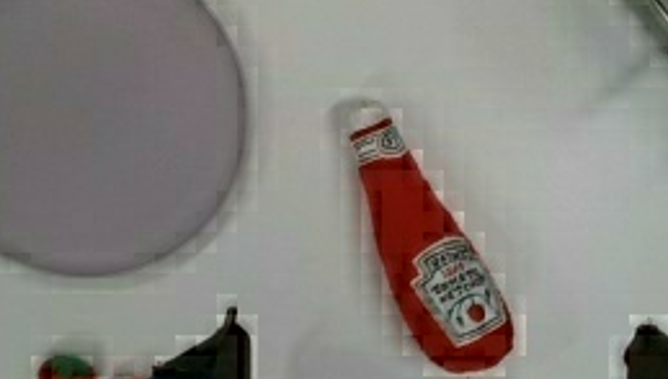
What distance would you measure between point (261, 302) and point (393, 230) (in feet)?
0.38

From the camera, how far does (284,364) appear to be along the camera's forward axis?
0.59 m

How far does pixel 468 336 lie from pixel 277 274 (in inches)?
5.73

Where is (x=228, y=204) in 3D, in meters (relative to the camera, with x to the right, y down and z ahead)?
(-0.079, 0.012, 0.594)

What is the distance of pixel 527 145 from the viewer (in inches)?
24.05

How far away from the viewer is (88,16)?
58.6 cm

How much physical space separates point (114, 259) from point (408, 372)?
0.774 feet

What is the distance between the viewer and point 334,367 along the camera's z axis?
0.59 m

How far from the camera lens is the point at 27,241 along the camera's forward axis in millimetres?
576

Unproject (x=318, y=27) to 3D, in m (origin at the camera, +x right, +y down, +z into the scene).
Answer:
(-0.012, -0.123, 0.602)

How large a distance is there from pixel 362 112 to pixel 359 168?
0.149 feet

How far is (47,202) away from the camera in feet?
1.91

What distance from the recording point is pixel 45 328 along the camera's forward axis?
1.910 feet

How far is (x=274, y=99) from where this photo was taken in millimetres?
599

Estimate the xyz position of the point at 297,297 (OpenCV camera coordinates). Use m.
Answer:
(-0.027, 0.082, 0.596)

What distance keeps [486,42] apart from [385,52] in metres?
0.08

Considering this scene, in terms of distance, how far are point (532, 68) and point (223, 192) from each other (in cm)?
25.1

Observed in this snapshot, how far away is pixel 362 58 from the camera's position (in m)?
0.60
